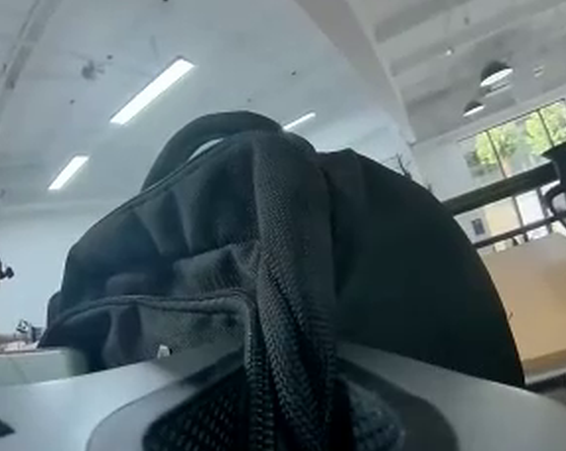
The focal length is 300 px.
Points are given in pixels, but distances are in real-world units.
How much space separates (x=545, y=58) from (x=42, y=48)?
365.77 inches

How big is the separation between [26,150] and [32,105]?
1335 millimetres

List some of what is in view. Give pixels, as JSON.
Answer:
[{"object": "backpack", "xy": [290, 276]}]

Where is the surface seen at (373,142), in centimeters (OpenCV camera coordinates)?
(209.6, -187.9, 651.7)

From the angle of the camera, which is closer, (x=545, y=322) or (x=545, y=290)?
(x=545, y=322)

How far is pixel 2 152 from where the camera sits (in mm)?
3693

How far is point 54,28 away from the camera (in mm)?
2159

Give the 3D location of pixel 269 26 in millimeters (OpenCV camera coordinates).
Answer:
(-184, -2673, 3491)

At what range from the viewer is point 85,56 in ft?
9.01

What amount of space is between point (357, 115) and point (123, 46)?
4885 millimetres

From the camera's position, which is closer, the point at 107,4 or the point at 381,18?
the point at 107,4

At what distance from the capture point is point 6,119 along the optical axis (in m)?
3.06

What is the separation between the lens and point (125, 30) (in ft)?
8.68

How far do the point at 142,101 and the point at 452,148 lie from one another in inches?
281.70

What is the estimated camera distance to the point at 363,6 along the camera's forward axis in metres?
3.54

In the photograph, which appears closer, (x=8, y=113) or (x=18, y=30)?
(x=18, y=30)

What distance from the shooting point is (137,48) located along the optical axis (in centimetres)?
300.9

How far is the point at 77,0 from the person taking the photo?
1.99m
